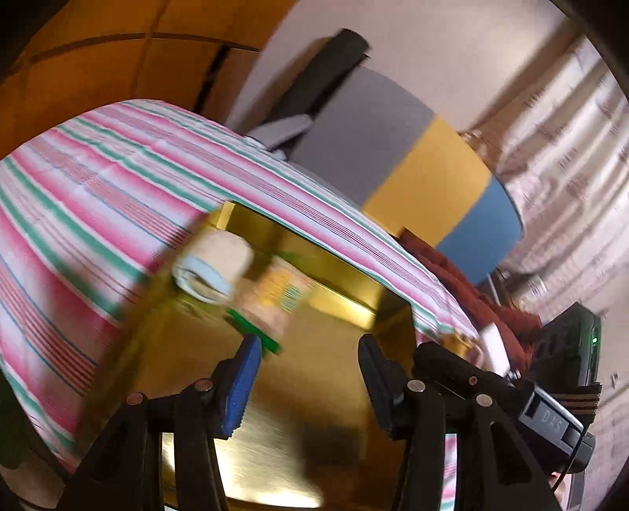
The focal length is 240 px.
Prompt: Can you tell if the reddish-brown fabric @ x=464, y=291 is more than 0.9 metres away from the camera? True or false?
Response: False.

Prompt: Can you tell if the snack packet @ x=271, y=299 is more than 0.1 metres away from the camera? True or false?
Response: True.

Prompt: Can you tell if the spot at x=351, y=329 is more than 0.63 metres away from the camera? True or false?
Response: False.

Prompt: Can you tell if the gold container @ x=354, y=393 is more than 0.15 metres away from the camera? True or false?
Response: True.

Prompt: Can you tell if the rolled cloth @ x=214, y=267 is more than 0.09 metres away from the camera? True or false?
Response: True.

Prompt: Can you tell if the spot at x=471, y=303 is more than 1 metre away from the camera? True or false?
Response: False.

